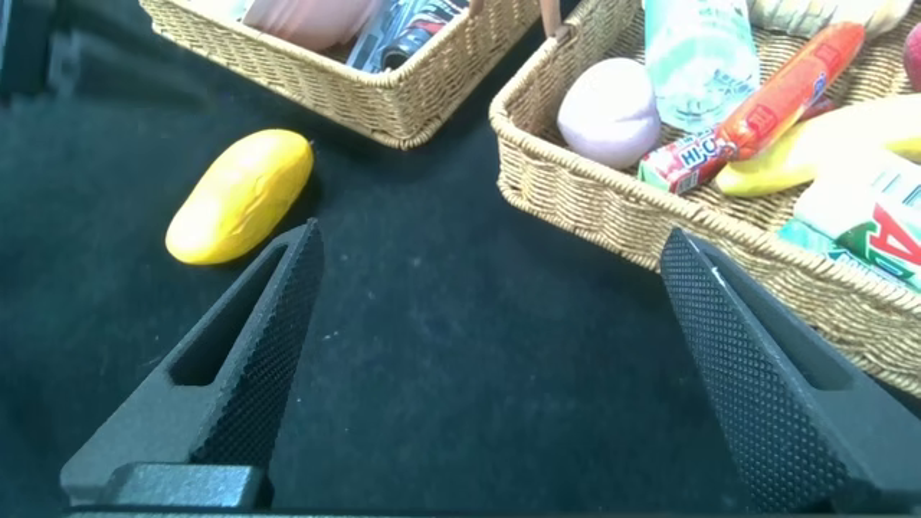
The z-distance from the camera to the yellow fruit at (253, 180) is thirty-two centimetres.
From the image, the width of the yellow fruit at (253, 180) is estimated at six centimetres.
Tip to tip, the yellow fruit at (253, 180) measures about eleven centimetres.
